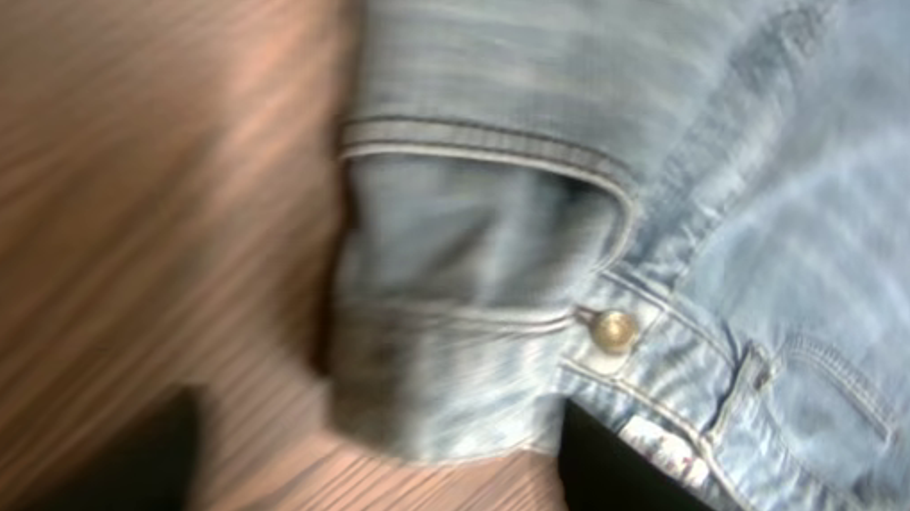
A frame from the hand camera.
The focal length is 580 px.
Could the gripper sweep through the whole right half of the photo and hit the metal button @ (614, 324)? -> yes
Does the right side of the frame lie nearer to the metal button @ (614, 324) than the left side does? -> yes
